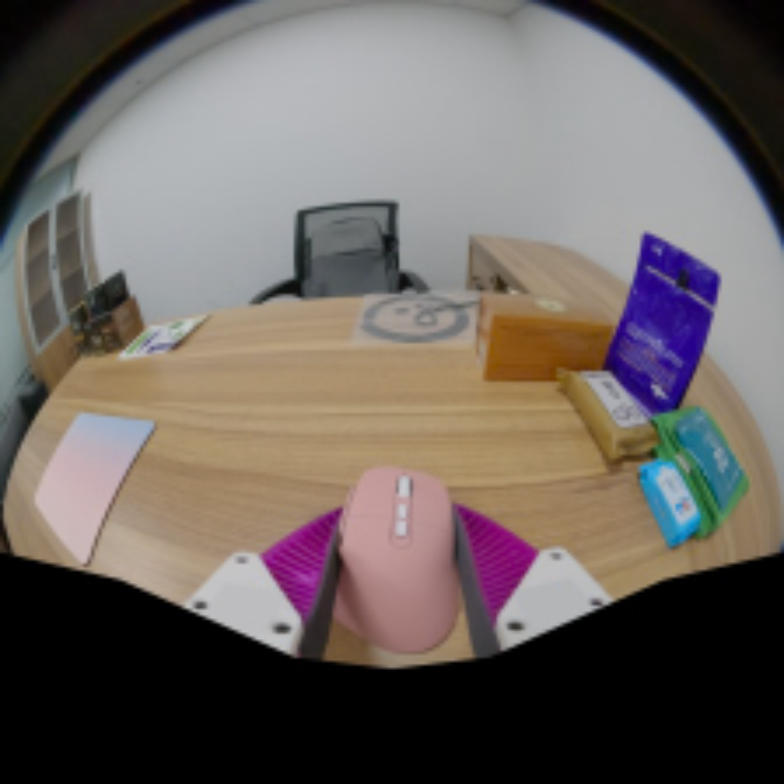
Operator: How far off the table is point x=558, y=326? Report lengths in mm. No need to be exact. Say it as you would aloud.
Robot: sixty-seven millimetres
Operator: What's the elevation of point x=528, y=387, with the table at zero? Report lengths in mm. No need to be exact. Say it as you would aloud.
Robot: zero millimetres
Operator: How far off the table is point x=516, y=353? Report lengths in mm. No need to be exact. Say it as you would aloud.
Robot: thirty-four millimetres
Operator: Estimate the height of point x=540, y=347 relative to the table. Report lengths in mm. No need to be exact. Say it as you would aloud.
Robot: forty-two millimetres
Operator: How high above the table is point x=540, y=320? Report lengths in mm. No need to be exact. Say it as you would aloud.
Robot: seventy-two millimetres
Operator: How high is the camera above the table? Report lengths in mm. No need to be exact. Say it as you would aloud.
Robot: one hundred eighty-eight millimetres
